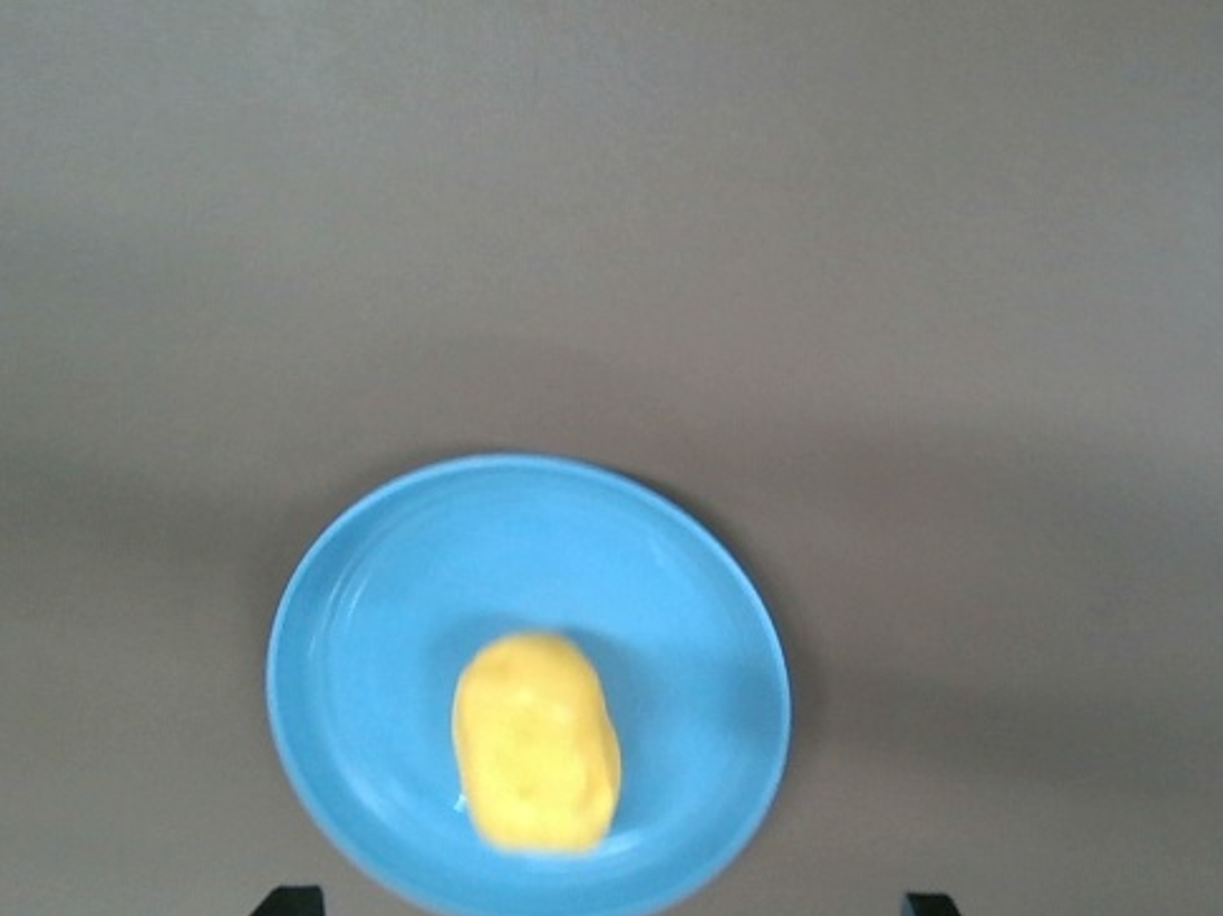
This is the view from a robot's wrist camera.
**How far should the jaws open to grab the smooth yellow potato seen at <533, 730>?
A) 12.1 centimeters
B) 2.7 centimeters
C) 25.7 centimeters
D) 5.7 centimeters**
D) 5.7 centimeters

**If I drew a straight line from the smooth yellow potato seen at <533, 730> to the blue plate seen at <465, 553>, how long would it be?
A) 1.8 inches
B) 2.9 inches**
B) 2.9 inches

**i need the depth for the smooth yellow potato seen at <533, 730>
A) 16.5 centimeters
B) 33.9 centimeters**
B) 33.9 centimeters

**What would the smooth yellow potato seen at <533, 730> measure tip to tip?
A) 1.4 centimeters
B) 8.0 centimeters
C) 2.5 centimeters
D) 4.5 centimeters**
B) 8.0 centimeters

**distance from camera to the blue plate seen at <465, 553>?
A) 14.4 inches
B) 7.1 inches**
A) 14.4 inches

